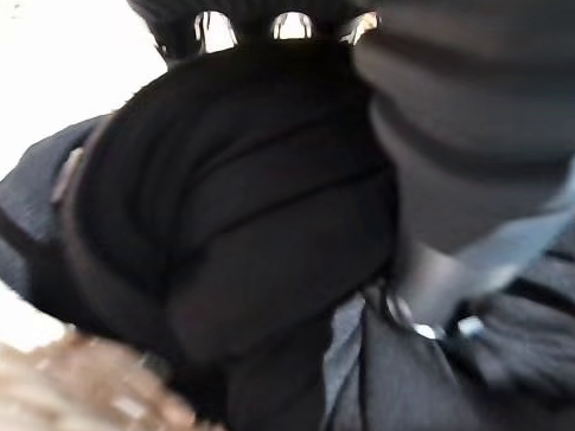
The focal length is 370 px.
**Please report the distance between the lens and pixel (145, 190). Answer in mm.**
The camera is 91 millimeters from pixel (145, 190).

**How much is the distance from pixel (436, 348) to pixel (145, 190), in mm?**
Around 86 millimeters.

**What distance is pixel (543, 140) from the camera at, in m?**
I'd say 0.053 meters.

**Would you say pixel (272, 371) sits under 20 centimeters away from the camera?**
yep

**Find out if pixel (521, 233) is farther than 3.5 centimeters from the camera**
yep

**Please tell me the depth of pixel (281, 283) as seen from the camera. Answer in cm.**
That's 8.7 centimeters.

